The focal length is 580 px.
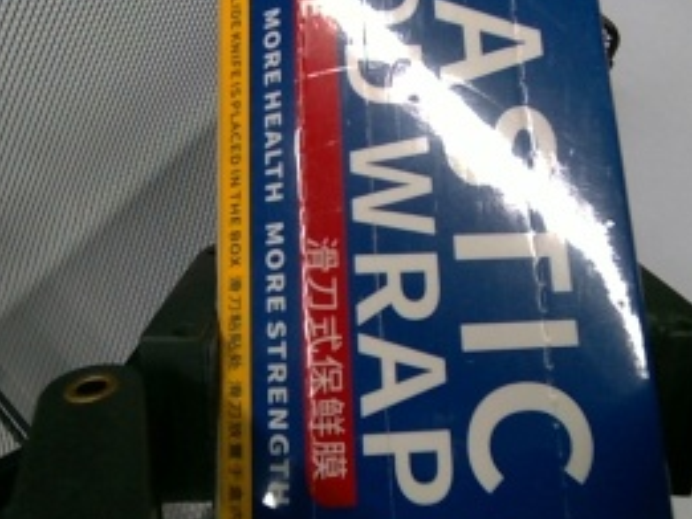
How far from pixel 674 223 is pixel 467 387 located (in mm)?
274

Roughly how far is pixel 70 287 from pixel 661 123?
0.329 meters

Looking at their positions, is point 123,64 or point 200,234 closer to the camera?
point 200,234

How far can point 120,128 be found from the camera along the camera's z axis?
338mm

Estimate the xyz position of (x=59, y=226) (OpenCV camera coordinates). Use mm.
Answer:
(-157, -18, 318)

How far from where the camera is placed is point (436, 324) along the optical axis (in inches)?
2.58

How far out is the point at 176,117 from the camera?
33.7cm

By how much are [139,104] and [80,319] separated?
13.2 centimetres

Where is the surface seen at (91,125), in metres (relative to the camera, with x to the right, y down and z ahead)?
(-0.151, -0.080, 0.340)

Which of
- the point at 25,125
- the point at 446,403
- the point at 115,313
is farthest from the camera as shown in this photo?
the point at 25,125

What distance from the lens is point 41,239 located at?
31.6 cm

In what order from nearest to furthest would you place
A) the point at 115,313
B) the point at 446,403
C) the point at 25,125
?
the point at 446,403, the point at 115,313, the point at 25,125

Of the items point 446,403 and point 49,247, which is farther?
point 49,247

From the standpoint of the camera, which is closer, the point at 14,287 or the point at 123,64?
the point at 14,287

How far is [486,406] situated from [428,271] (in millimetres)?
16

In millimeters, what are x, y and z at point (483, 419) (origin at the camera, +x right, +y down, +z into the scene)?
(15, 17, 63)

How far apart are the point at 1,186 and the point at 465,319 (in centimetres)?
34.2

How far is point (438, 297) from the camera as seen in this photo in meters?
0.066

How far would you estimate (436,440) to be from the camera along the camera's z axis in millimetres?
63

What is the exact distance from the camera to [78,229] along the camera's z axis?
1.038 ft

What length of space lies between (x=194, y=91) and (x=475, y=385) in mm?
319

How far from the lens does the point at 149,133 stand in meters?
0.335

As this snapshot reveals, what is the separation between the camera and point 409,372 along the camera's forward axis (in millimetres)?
64
